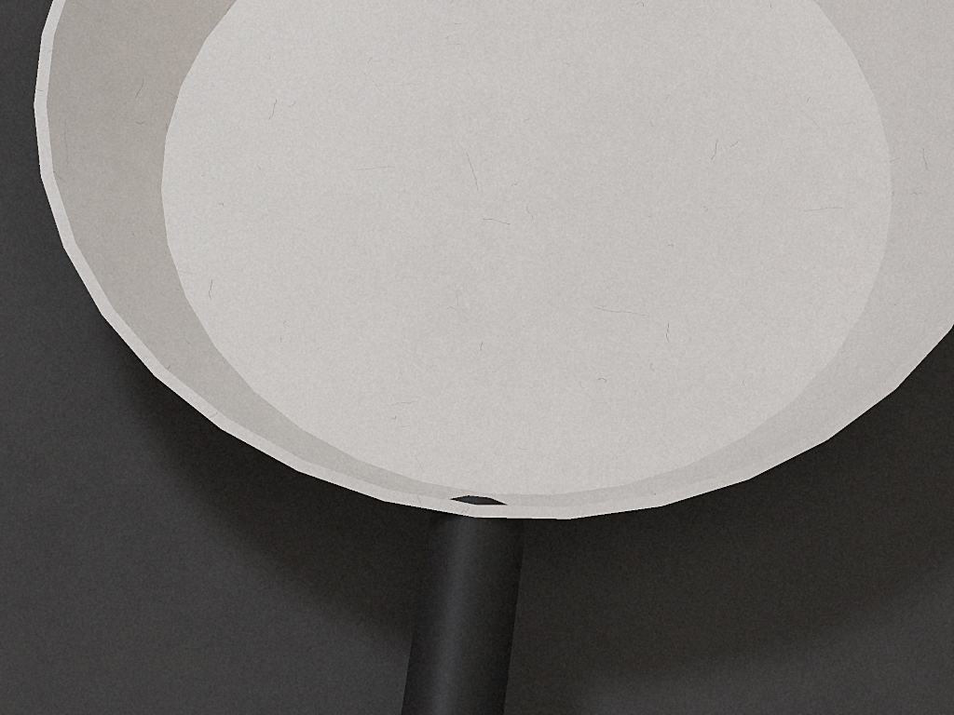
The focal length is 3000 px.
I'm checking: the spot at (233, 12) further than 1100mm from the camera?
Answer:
No
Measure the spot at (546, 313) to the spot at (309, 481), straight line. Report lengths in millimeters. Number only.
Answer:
73
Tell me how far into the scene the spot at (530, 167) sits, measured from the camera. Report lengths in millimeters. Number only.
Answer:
766
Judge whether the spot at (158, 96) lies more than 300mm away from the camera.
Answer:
Yes
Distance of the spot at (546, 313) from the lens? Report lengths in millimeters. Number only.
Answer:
745
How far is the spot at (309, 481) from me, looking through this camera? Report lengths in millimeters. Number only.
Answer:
726
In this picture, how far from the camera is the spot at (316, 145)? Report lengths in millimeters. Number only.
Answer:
769
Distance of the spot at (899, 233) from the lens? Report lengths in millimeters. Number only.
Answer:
751
